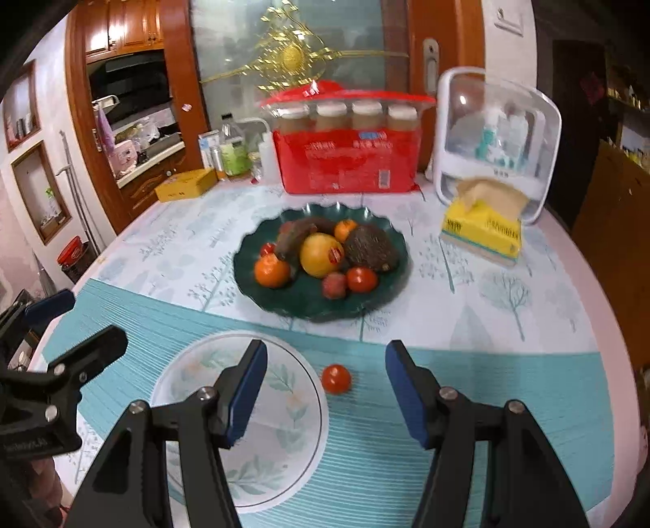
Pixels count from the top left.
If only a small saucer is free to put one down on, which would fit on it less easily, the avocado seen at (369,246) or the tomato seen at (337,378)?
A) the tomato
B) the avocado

B)

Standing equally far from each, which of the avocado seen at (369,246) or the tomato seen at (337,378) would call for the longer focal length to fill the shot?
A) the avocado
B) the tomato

B)

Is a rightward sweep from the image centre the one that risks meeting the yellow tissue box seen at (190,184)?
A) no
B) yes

A)

